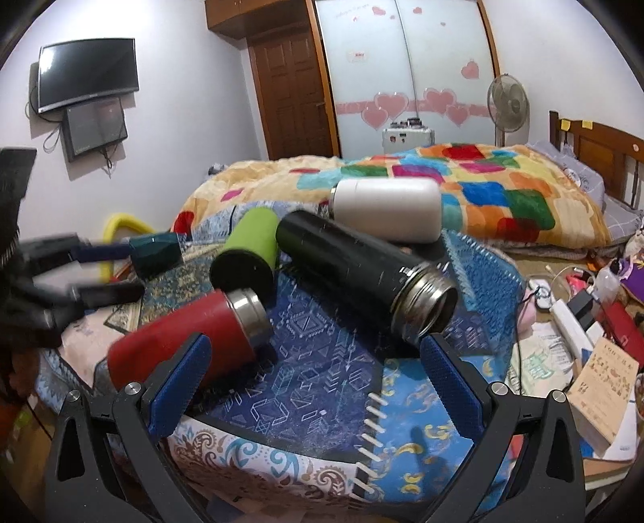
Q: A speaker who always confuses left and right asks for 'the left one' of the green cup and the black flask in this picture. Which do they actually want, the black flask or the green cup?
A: The black flask.
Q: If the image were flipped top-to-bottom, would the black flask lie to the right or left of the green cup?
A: Right.
